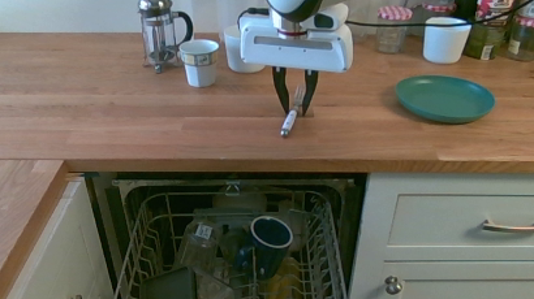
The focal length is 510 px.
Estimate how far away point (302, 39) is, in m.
0.876
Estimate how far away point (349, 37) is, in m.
0.864
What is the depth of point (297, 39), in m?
0.880
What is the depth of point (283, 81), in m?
0.947
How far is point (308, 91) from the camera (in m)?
0.941
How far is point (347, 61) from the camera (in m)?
0.868
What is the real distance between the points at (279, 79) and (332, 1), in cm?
23.5
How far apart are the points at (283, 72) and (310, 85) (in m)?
0.055
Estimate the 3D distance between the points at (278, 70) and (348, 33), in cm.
14.4
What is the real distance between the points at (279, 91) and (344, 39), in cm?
16.7
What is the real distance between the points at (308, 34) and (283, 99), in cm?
14.3
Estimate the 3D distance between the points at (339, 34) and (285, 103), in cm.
18.5
